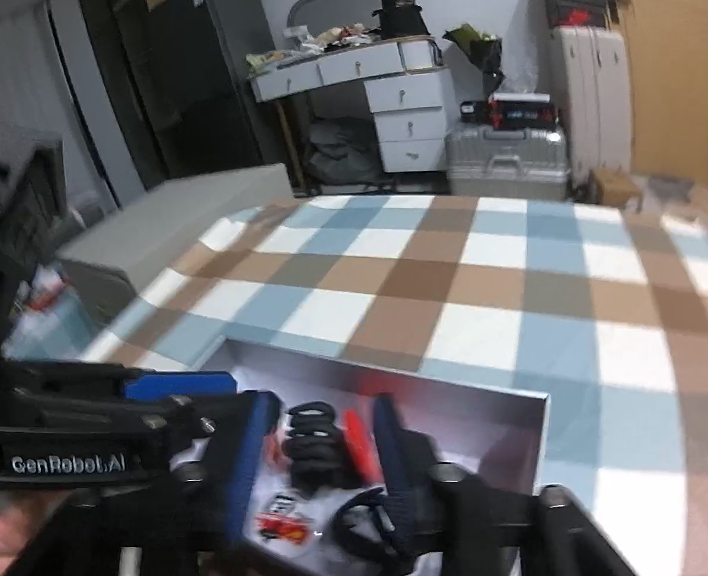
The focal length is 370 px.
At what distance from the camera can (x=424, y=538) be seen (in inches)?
2.57

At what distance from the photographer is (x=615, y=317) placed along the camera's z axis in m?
0.236

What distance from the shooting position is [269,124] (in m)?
1.879

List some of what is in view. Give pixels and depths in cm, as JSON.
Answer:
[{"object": "thin red-edged disc", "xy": [360, 444], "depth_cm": 16.6}]

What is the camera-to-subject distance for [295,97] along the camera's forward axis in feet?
6.495

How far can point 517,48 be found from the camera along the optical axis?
143.1cm

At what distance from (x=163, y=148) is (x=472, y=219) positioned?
2.440 m

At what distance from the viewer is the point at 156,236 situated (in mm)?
466

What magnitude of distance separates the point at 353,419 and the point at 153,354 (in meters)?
0.238

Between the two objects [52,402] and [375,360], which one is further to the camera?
[375,360]

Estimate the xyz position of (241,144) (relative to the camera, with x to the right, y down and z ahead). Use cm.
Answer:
(-61.0, -81.2, 186.6)

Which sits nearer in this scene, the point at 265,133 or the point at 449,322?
the point at 449,322

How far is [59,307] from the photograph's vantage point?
2.270 ft

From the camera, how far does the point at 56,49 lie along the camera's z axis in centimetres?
179.9

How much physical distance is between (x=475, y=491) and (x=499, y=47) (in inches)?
72.44

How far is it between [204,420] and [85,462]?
2.00 inches

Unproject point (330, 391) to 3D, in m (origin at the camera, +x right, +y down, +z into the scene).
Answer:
(-0.012, 0.055, 0.191)

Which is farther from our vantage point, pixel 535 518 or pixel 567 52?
pixel 567 52
